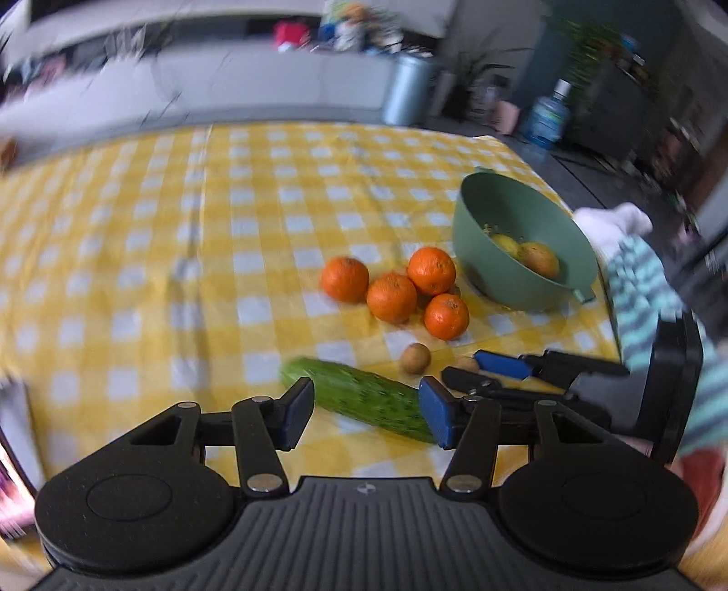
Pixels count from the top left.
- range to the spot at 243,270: 1.0 feet
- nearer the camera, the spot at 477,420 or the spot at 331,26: the spot at 477,420
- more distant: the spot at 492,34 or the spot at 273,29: the spot at 492,34
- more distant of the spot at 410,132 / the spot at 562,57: the spot at 562,57
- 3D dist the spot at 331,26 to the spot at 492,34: 3.4 feet
